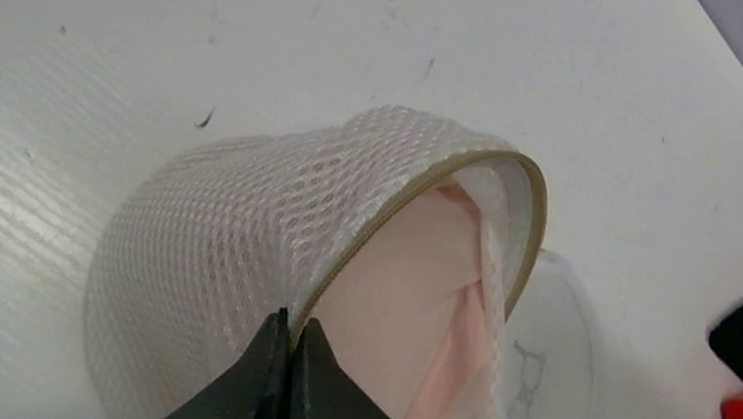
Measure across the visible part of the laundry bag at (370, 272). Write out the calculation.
Physical span ≈ 17.4 cm
Endpoints: (95, 255), (525, 282)
Apparent span = √((525 − 95)² + (282 − 255)²) = 431 px
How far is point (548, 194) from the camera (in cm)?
37.8
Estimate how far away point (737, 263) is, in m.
0.477
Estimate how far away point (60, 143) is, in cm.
24.0
